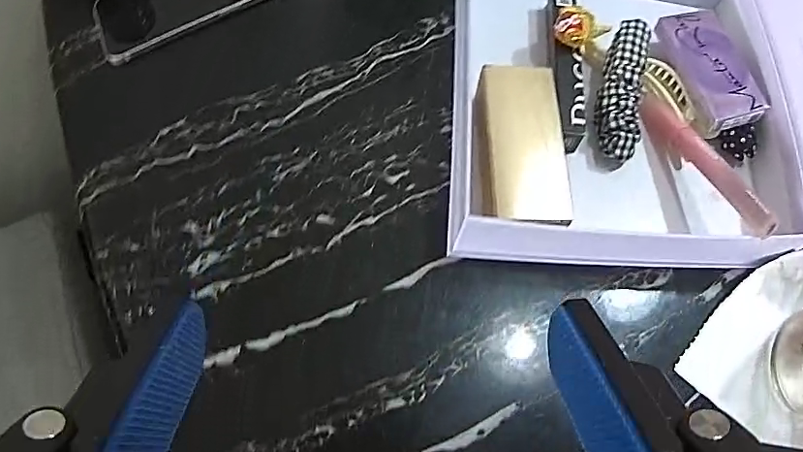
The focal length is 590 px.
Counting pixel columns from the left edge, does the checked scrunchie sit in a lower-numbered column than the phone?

No

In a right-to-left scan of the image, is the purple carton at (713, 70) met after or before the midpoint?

Before

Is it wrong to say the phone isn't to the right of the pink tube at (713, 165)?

No

